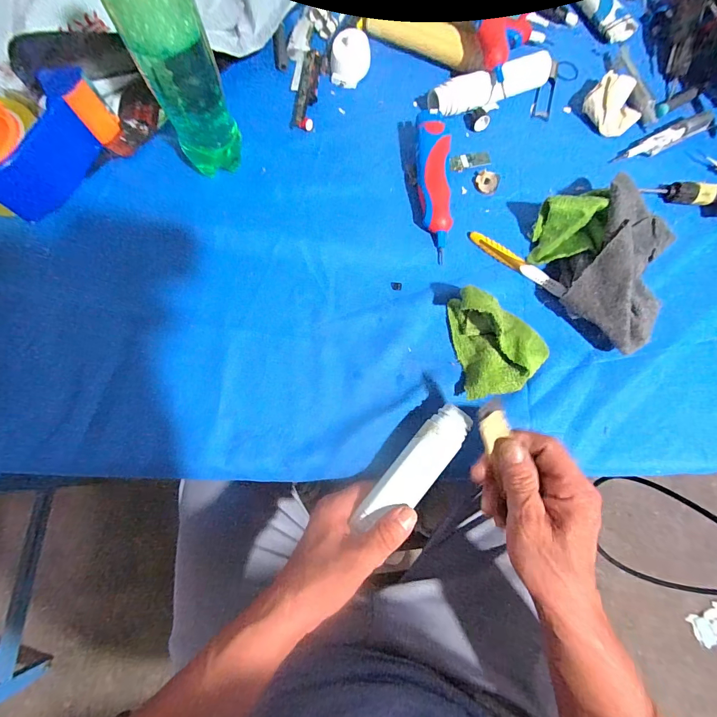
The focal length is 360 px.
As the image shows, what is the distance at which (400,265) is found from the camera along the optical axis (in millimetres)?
373

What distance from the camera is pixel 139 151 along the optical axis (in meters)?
0.40

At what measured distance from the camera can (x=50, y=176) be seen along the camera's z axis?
37.2 centimetres

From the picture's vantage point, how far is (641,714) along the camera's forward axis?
235mm

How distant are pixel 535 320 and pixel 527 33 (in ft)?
1.18

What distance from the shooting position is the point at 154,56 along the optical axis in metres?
0.27

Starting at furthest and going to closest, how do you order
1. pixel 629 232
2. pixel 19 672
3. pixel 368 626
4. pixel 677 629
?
pixel 677 629
pixel 19 672
pixel 368 626
pixel 629 232

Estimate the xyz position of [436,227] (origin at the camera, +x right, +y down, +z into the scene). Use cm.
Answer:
(8.0, -13.4, 37.2)

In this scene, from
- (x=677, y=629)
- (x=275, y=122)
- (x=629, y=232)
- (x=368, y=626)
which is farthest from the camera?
(x=677, y=629)

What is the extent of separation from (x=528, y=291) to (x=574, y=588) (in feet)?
0.84

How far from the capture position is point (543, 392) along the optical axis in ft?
1.11

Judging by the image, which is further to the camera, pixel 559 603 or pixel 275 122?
pixel 275 122

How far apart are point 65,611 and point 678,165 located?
135.3cm

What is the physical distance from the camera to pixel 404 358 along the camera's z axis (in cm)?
35.1

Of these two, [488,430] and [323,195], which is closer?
[488,430]

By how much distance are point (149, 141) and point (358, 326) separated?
0.32 m

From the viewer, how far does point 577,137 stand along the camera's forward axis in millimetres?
422

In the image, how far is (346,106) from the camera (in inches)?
16.72

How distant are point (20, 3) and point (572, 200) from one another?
66.1cm

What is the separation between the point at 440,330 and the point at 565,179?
0.773 feet

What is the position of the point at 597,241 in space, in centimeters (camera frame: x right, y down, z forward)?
(23.0, -11.3, 35.0)

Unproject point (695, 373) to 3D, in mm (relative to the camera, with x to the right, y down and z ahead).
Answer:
(328, 14, 353)
